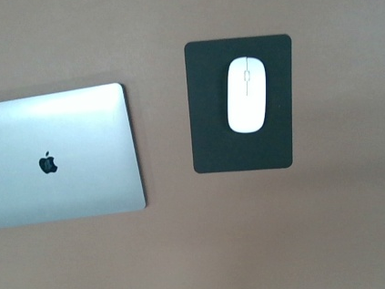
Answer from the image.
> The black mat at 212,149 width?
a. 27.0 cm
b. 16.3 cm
b. 16.3 cm
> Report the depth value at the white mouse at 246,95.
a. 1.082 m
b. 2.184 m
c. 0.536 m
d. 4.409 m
c. 0.536 m
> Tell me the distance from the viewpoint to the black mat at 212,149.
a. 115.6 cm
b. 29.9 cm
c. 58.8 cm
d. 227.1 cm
c. 58.8 cm
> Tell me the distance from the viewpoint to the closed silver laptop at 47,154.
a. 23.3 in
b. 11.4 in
a. 23.3 in
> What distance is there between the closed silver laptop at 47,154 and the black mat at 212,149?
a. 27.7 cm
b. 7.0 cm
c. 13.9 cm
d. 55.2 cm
a. 27.7 cm
